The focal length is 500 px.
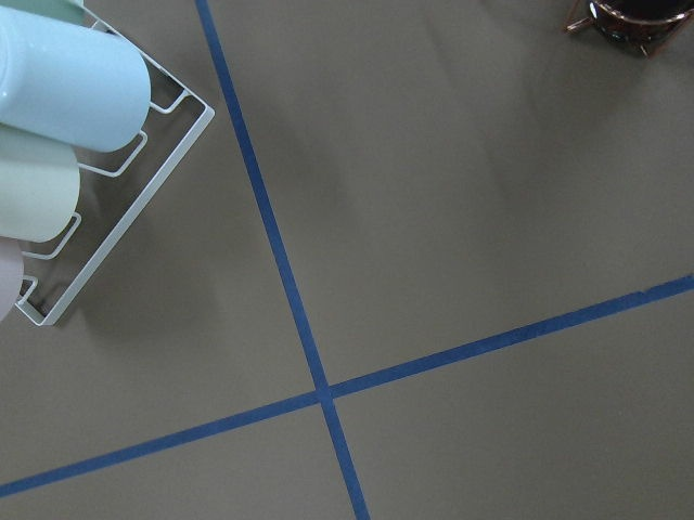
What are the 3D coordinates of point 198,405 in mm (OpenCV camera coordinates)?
(-113, 109, 385)

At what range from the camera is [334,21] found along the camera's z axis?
1.241 feet

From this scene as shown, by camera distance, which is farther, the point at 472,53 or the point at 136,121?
the point at 472,53

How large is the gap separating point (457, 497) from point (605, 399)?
0.127 metres

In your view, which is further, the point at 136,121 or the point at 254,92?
the point at 254,92

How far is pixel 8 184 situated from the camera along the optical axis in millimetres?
279

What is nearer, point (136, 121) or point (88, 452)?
point (136, 121)

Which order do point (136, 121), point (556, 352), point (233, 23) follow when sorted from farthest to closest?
point (233, 23), point (556, 352), point (136, 121)

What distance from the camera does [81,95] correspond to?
0.274 m

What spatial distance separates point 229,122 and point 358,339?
19.1 centimetres

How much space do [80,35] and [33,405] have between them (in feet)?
0.946

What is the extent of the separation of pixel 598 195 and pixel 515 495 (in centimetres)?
22.3

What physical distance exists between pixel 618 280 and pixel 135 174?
0.367 m

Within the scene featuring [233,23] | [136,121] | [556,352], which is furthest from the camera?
[233,23]

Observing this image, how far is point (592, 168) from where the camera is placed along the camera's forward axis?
358 millimetres

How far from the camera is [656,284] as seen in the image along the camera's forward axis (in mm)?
354

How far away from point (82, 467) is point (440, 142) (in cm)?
37.2

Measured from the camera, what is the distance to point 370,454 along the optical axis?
1.222ft

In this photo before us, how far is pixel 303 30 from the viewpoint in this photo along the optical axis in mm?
381

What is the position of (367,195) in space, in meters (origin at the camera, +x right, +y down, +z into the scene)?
(0.015, -0.050, 0.374)

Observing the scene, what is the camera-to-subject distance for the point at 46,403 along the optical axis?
398 millimetres

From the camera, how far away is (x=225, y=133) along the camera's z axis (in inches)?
15.17

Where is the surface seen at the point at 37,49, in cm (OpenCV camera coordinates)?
(-15.6, -10.8, 25.2)
